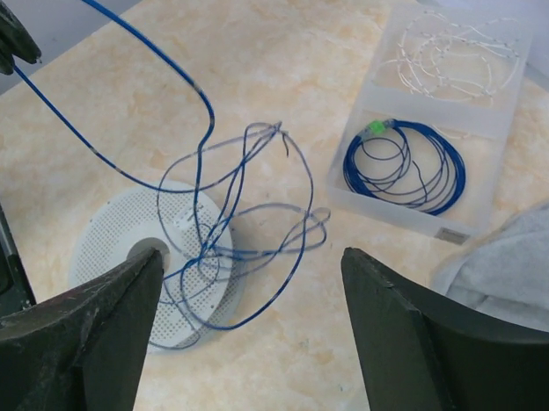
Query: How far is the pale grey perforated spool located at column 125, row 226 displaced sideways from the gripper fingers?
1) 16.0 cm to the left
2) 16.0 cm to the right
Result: 1)
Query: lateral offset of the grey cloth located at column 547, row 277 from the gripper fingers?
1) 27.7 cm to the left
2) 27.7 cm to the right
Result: 2)
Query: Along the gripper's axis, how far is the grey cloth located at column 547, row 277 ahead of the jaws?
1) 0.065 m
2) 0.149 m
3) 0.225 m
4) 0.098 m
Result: 4)
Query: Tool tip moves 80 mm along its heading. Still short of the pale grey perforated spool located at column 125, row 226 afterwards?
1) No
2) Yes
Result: 2)
